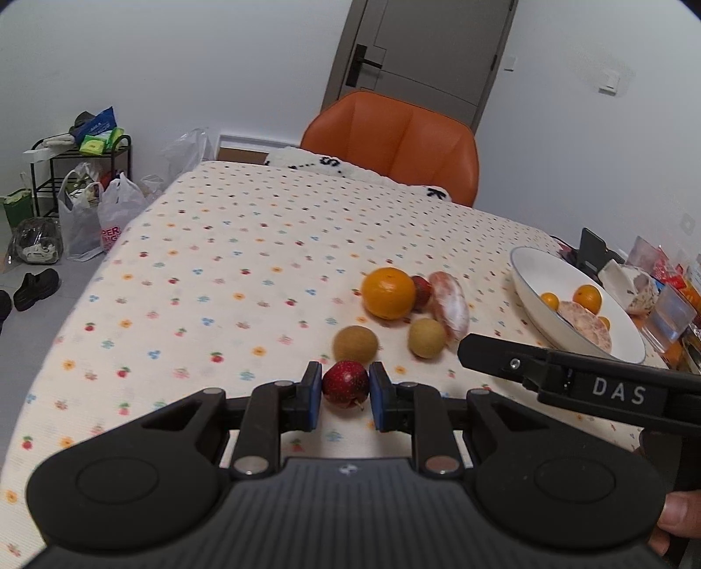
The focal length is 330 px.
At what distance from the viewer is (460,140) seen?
0.768m

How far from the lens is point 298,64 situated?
133.4 cm

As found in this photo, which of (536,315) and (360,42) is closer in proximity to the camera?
(536,315)

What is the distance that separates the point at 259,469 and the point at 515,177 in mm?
1659

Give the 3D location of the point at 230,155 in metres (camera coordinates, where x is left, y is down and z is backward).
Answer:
(0.599, -0.699, -1.482)

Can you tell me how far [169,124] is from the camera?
1371mm

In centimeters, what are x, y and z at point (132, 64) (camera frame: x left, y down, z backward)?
(112.4, -119.0, -110.0)

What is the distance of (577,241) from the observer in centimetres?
101.5

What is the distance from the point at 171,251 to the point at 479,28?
1979 mm

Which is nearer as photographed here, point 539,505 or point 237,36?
point 539,505

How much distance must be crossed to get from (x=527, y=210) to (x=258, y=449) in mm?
1535

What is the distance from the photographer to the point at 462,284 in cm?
32.4

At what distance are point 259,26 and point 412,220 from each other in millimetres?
1503

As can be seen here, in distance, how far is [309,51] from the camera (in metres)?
1.295

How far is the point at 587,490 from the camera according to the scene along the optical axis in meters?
0.041

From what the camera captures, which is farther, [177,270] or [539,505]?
[177,270]

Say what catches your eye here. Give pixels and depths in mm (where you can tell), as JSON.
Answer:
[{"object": "cup", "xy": [670, 313]}, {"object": "phone stand", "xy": [591, 251], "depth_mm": 490}, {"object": "small red fruit", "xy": [345, 384], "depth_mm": 140}, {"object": "orange chair", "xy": [394, 142], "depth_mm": 836}, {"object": "white bowl", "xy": [532, 280]}, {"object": "rack", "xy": [65, 175]}]

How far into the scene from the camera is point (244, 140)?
4.994 ft
